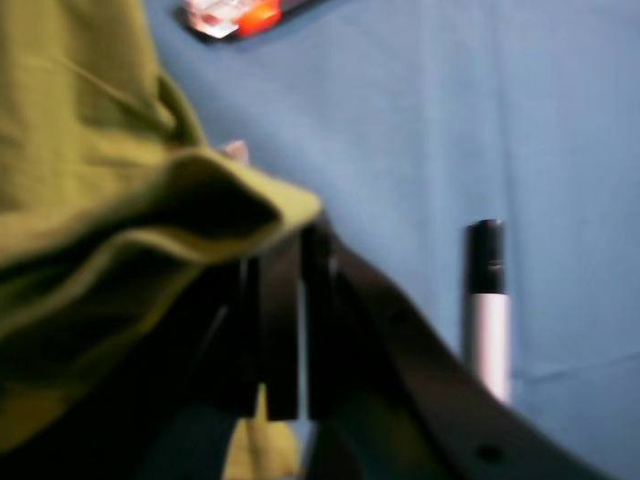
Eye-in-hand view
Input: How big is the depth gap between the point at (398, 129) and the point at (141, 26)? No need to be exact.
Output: about 76 millimeters
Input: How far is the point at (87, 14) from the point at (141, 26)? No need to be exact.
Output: about 20 millimeters
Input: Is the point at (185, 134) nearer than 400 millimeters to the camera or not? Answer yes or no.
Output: yes
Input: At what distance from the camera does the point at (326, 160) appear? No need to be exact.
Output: about 245 millimeters
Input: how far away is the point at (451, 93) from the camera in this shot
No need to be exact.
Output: about 293 millimeters
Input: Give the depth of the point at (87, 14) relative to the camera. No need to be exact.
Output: about 187 millimeters
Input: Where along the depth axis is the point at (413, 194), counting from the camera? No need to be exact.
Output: about 268 millimeters
